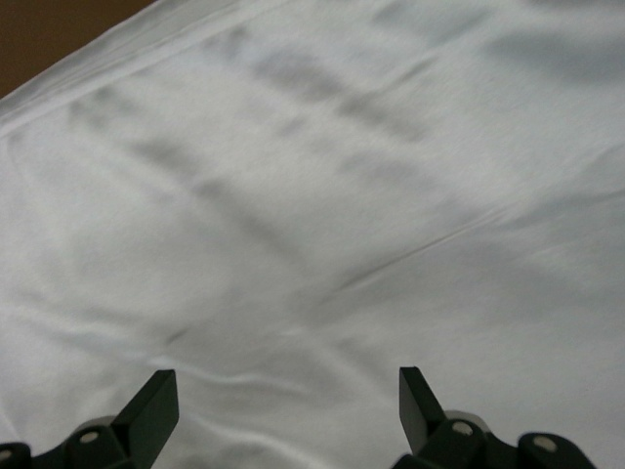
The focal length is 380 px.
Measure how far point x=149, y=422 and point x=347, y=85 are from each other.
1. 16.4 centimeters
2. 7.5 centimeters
1
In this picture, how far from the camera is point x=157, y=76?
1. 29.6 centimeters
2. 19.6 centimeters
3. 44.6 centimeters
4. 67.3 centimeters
2
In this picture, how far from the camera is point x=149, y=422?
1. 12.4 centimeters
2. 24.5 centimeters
1
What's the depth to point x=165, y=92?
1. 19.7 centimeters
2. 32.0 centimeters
1
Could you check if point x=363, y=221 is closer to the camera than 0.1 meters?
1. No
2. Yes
1
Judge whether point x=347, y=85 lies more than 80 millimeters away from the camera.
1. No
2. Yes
2
